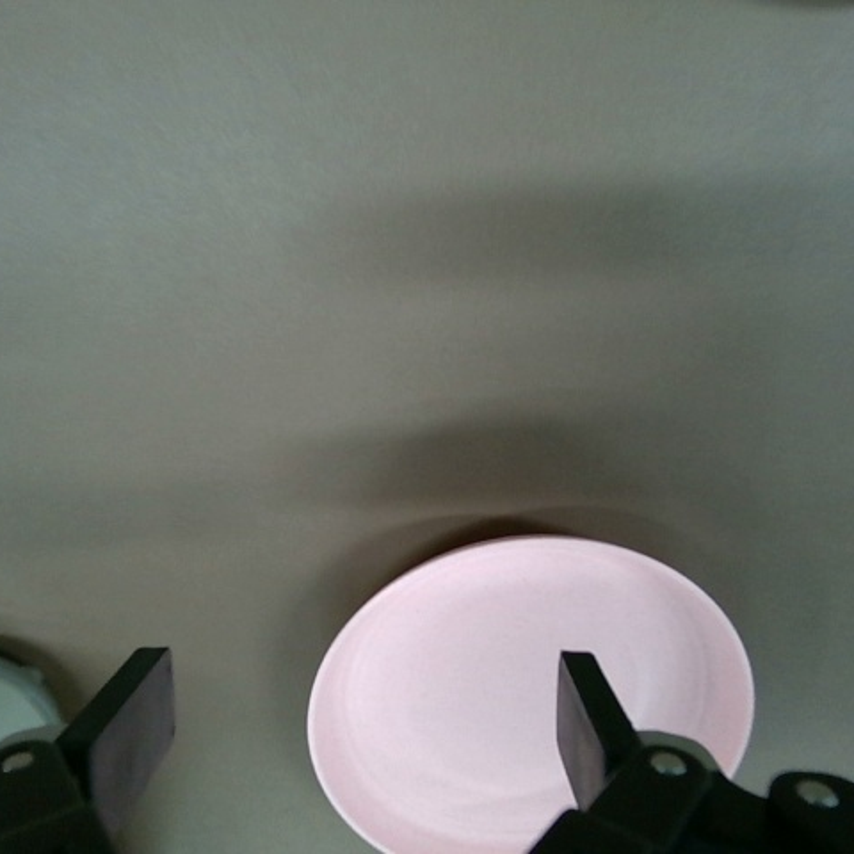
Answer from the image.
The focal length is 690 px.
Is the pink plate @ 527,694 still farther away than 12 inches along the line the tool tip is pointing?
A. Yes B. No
B
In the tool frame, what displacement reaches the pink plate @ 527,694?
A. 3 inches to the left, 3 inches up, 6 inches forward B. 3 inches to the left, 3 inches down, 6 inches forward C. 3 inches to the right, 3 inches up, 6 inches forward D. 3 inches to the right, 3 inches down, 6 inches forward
D
